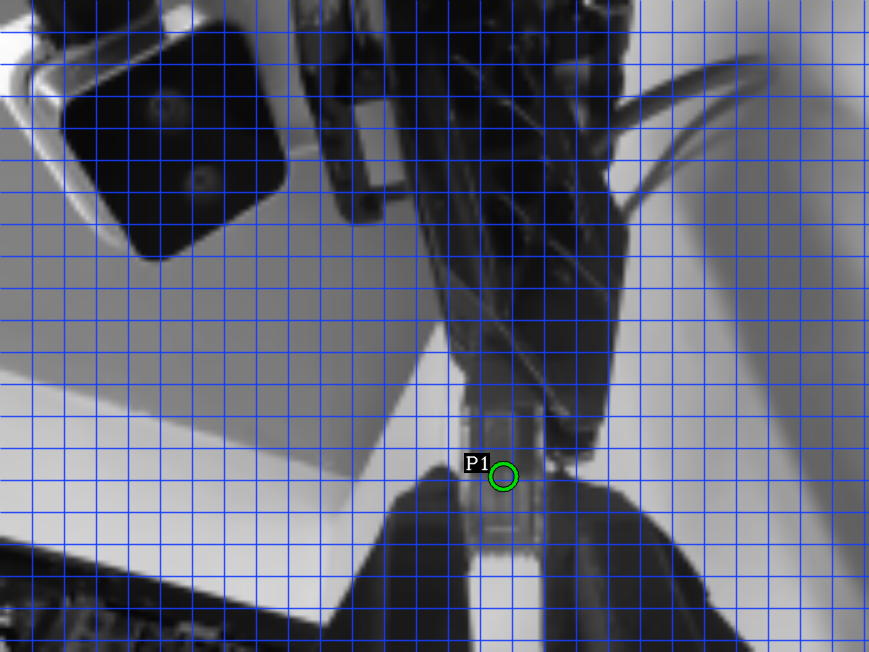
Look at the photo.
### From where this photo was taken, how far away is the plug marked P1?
0.091 m

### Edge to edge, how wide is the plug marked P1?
0.010 m

